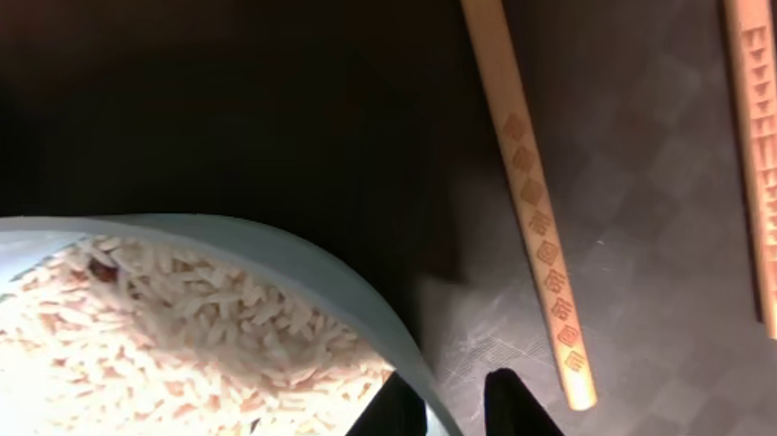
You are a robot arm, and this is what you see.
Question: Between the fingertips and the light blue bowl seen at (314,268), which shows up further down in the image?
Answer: The fingertips.

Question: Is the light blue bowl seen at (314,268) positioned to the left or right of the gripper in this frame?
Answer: Left.

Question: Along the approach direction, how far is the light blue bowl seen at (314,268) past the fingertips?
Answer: About 0.016 metres.

